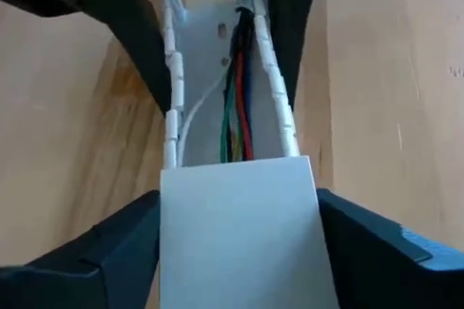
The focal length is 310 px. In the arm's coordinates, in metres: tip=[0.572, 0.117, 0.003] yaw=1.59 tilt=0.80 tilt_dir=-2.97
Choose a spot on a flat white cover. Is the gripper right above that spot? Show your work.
Flat white cover: at (237, 231)
Spot straight below the gripper: (246, 205)
Offset right in the image ≈ -0.001 m
Offset up in the image ≈ -0.013 m
Image right, in the arm's axes = (cos(yaw), sin(yaw)) = (cos(1.59), sin(1.59)) = (-0.019, 1.000)
Image up, in the arm's axes = (-sin(yaw), cos(yaw)) = (-1.000, -0.019)
Move = offset right × image right + offset up × image up = -0.001 × (-0.019, 1.000) + (-0.013) × (-1.000, -0.019) = (0.013, -0.001) m
New position = tip + move = (0.572, 0.117) + (0.013, -0.001) = (0.585, 0.116) m
Distance to move = √(0.013² + (-0.001)²) = 0.013 m
Lined up (within 0.02 m)? 0.013 < 0.02, so yes
